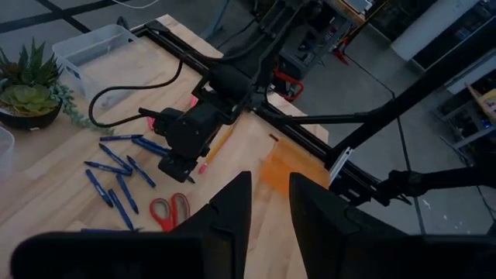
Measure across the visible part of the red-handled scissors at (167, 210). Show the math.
Actual size ≈ 7.6 cm
Endpoints: (155, 219), (186, 197)
Apparent size = √((186 − 155)² + (219 − 197)²) = 38 px
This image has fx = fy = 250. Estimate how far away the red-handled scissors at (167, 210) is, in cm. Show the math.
Depth = focal length × actual size ÷ apparent size = 250 × 7.6 ÷ 38 = 50.0 cm
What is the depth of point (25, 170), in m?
0.419
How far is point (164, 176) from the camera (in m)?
0.544
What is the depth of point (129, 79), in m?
0.645
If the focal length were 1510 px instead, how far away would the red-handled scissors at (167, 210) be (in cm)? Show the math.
Depth = focal length × actual size ÷ apparent size = 1510 × 7.6 ÷ 38 = 302.0 cm
